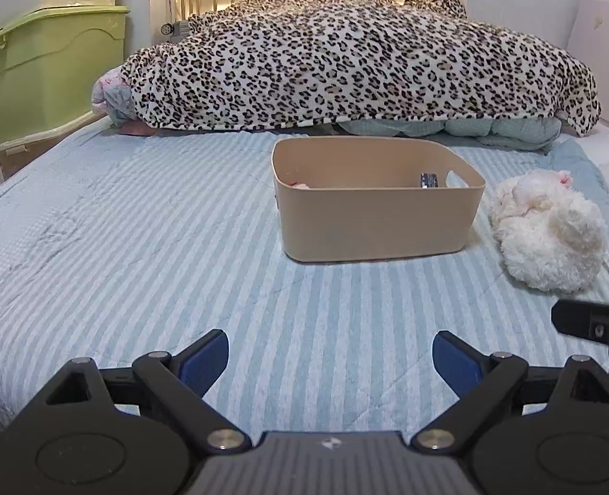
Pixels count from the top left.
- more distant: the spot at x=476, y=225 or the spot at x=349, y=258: spot at x=476, y=225
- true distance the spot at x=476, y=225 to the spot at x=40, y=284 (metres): 0.716
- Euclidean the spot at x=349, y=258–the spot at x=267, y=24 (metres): 0.807
